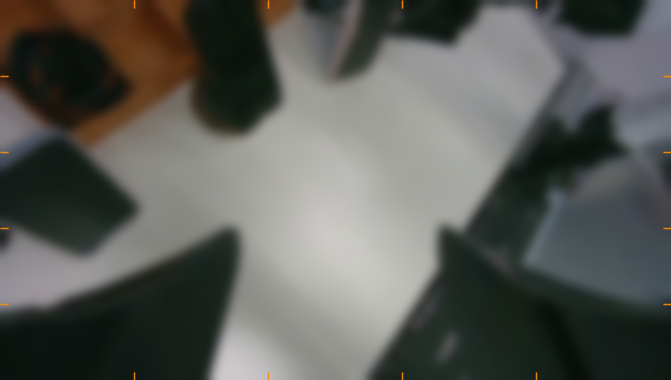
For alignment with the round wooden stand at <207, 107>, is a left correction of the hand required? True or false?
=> True.
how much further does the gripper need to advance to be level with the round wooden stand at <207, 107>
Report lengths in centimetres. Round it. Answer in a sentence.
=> Ignoring sideways offset, the round wooden stand at <207, 107> is ahead of the fingertips along the gripper's pointing direction by 27 centimeters.
